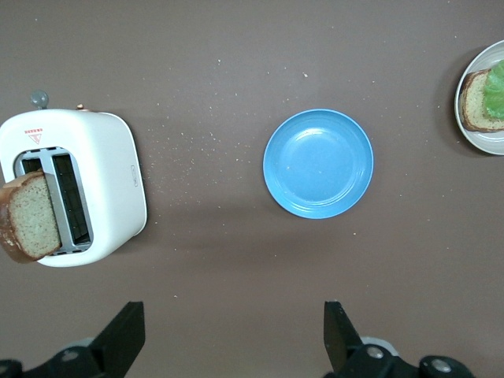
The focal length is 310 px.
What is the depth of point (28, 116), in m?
0.40
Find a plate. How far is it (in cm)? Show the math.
Position in the image: (317, 164)
Edge pixels: (263, 163), (372, 163)
Apparent span = 372 − 263 = 109 px
True span ≈ 19.7 cm
Depth = focal length × true span ÷ apparent span = 310 × 19.7 ÷ 109 = 56.0 cm
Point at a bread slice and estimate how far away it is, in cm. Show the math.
Position in the image: (28, 226)
Edge pixels: (15, 179), (35, 259)
Apparent span = √((35 − 15)² + (259 − 179)²) = 82 px
True span ≈ 10.2 cm
Depth = focal length × true span ÷ apparent span = 310 × 10.2 ÷ 82 = 38.6 cm
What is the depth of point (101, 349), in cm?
11.3
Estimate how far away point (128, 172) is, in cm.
51.0
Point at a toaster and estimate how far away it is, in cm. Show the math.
Position in the image: (83, 149)
Edge pixels: (57, 108), (92, 262)
Apparent span = √((92 − 57)² + (262 − 108)²) = 158 px
True span ≈ 21.5 cm
Depth = focal length × true span ÷ apparent span = 310 × 21.5 ÷ 158 = 42.2 cm
